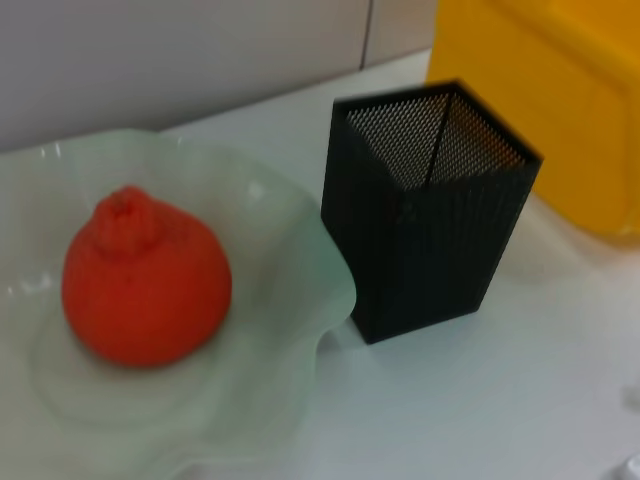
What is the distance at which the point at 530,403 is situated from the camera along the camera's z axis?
12.19 inches

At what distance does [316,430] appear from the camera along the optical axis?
29.1 cm

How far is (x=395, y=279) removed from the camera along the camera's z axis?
292 millimetres

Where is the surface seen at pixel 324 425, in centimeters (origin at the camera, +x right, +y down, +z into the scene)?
(0.5, 8.8, 29.3)

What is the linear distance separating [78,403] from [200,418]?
2.23 inches

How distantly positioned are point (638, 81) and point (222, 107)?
281 mm

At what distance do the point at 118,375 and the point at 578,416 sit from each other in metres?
0.227

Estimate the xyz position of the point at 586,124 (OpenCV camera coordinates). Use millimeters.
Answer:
(157, -68, 355)

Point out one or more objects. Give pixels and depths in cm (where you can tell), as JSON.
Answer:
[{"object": "pale green fruit plate", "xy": [299, 329], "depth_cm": 28.4}, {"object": "orange", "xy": [146, 280], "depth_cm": 26.7}, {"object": "black mesh pen holder", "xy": [429, 220]}]

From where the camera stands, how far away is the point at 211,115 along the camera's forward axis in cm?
46.2

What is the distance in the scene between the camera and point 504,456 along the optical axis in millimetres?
289

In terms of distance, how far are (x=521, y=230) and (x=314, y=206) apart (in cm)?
15.9

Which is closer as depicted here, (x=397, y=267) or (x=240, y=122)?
(x=397, y=267)

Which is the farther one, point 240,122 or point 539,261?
point 240,122

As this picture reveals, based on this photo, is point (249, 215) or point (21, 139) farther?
point (21, 139)

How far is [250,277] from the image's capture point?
33.8 cm

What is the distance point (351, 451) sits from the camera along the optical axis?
0.285m

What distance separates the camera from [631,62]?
0.318 m
